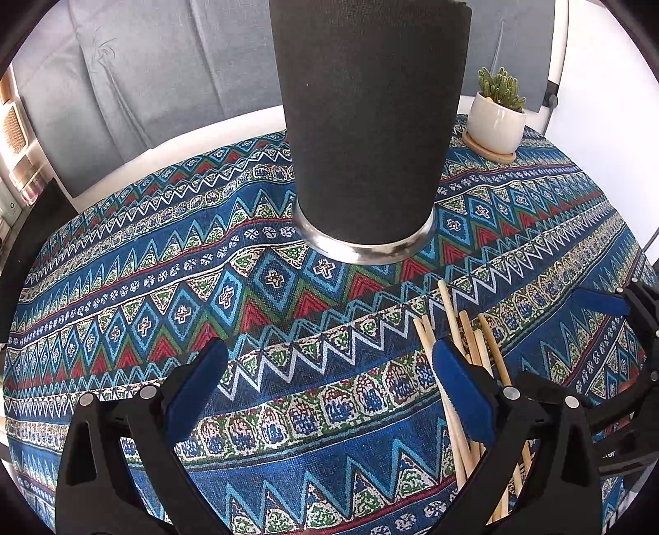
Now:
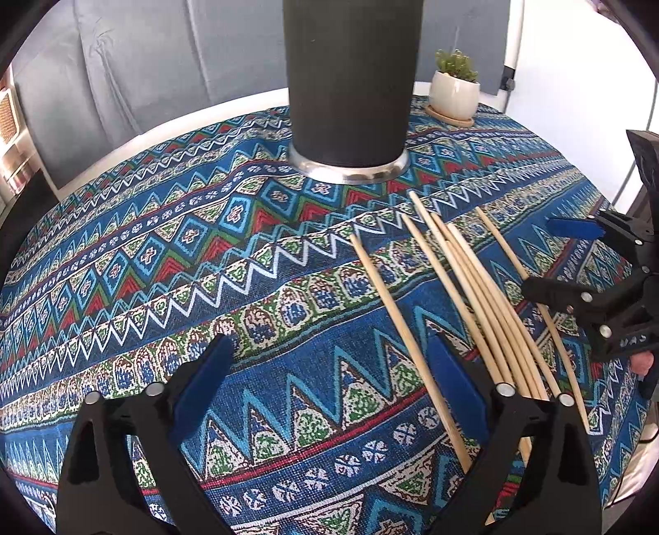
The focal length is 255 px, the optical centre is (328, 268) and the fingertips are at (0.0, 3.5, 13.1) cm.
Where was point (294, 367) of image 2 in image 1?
[269, 477]
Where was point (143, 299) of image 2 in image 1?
[140, 376]
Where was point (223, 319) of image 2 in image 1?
[209, 422]
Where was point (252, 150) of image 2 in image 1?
[253, 202]
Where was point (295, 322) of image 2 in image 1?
[273, 442]
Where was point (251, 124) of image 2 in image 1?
[260, 157]
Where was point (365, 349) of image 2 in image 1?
[334, 476]
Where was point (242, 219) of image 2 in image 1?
[232, 308]
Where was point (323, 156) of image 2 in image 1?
[329, 229]
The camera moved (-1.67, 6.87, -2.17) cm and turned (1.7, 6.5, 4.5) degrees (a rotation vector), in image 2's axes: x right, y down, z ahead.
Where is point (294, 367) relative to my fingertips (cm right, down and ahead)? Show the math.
Match in image 1: (269, 477)
Lens distortion: too large to triangulate
Depth by eye ≈ 11.2 cm
Right of the camera ≈ -1.6 cm
Down from the camera ≈ 4.7 cm
From the fingertips = (right, down, depth) − fingertips = (-1.6, 4.7, 11.2) − (0.0, 3.5, 13.1) = (-1.6, 1.2, -1.9) cm
Between the fingers? yes
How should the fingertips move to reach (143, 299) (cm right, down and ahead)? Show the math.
Match in image 1: (140, 376)
Lens distortion: too large to triangulate
Depth by eye ≈ 13.2 cm
Right of the camera ≈ -12.0 cm
Down from the camera ≈ 2.0 cm
From the fingertips = (right, down, depth) − fingertips = (-12.0, 2.0, 13.2) − (0.0, 3.5, 13.1) = (-12.0, -1.5, 0.1) cm
Between the fingers? no
